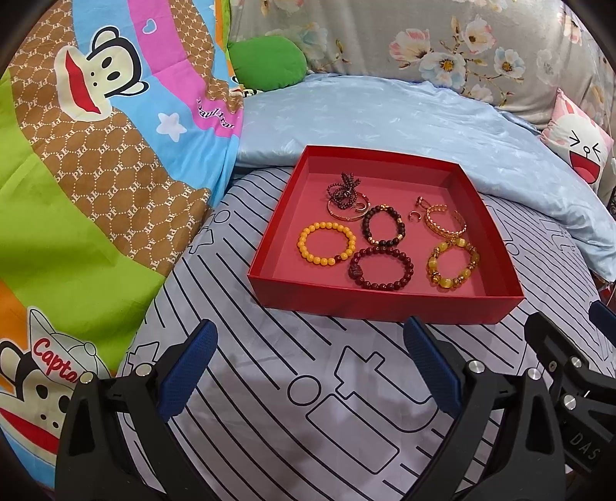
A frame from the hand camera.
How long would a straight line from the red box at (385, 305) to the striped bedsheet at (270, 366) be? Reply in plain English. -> Best guess: 104 mm.
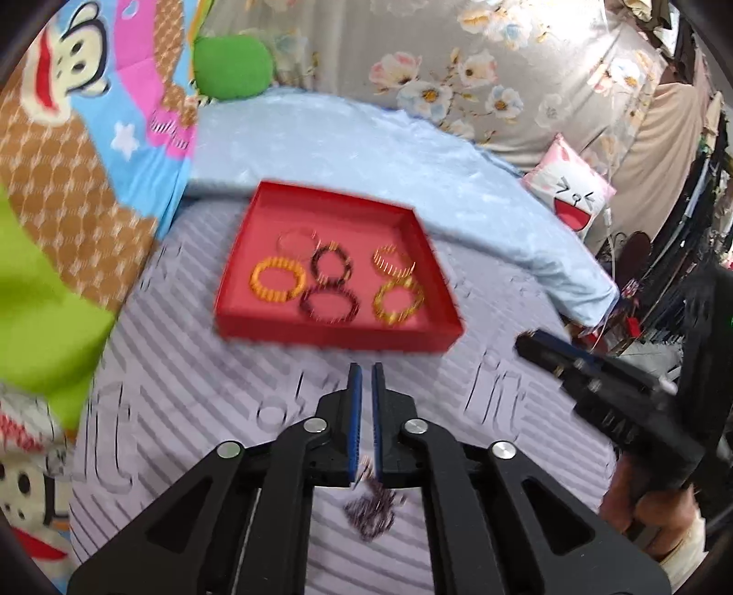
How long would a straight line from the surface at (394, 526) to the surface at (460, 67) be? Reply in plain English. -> Best guess: 1268 mm.
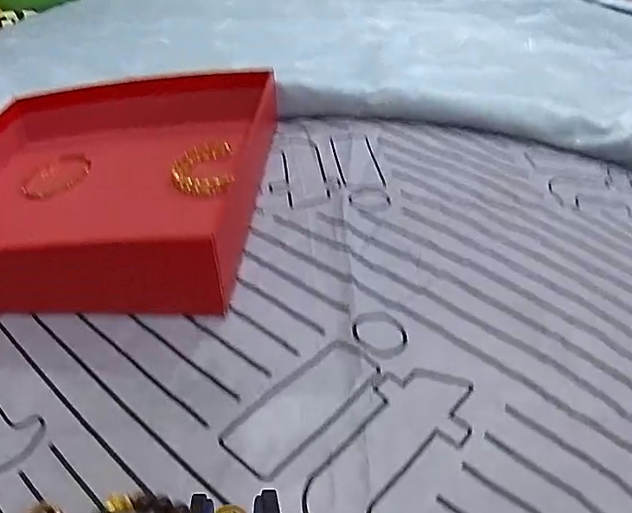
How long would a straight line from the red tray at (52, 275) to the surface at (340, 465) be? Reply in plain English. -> Best guess: 167 mm.
